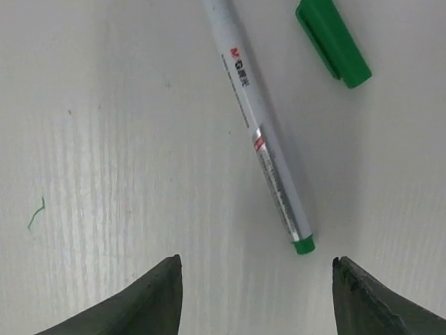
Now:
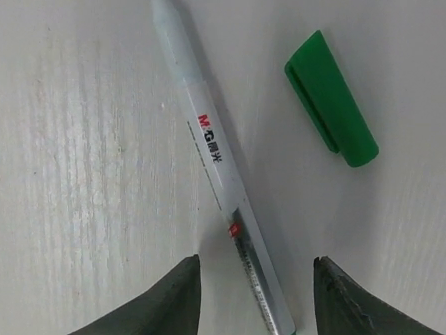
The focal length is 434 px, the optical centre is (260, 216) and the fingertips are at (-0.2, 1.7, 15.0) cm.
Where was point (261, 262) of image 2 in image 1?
[281, 173]
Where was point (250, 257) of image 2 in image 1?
[273, 166]
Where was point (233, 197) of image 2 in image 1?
[258, 116]
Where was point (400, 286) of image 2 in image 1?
[393, 194]
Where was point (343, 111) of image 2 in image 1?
[341, 41]
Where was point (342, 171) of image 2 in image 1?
[342, 94]
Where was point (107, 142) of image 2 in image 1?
[157, 80]
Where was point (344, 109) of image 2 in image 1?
[342, 40]
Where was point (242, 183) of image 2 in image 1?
[264, 108]
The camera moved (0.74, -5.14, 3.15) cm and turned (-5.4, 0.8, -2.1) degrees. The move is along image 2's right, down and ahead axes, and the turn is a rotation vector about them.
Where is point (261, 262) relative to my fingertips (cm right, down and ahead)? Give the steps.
Same point in image 1: (281, 173)
Lens distortion: small
Without the rotation = (281, 173) rotated by (5.4, -0.8, 2.1) degrees = (278, 132)
Disparity in y = 132 − 262 = -130 px
Pixels from centre = 132 − 216 = -84 px
Depth = (focal length × move down − pixels from centre × move ahead) / disparity = (434 × (-5.14) − (-84) × 3.15) / (-130) = (-2230.76 − (-264.6)) / (-130) = -1966.16 / (-130) = 15.1 cm
Right of the camera = (x − centre x) × depth / focal length = (261 − 260) × 15.1 / 434 = 0.0 cm
Down from the camera = (y − centre y) × depth / focal length = (262 − 216) × 15.1 / 434 = 1.6 cm
From the fingertips = (right, down, depth) − fingertips = (0.0, 1.6, 15.1) − (-0.2, 1.7, 15.0) = (0.2, -0.1, 0.1) cm
Between the fingers? yes
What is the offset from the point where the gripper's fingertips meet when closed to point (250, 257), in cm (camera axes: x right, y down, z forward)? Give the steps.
Same point in image 1: (273, 166)
Lens distortion: small
Without the rotation = (273, 166) rotated by (5.4, -0.8, 2.1) degrees = (270, 124)
Disparity in y = 124 − 257 = -133 px
Pixels from centre = 124 − 216 = -92 px
Depth = (focal length × move down − pixels from centre × move ahead) / disparity = (434 × (-5.14) − (-92) × 3.15) / (-133) = (-2230.76 − (-289.8)) / (-133) = -1940.96 / (-133) = 14.6 cm
Right of the camera = (x − centre x) × depth / focal length = (250 − 260) × 14.6 / 434 = -0.3 cm
Down from the camera = (y − centre y) × depth / focal length = (257 − 216) × 14.6 / 434 = 1.4 cm
From the fingertips = (right, down, depth) − fingertips = (-0.3, 1.4, 14.6) − (-0.2, 1.7, 15.0) = (-0.1, -0.3, -0.4) cm
Between the fingers? yes
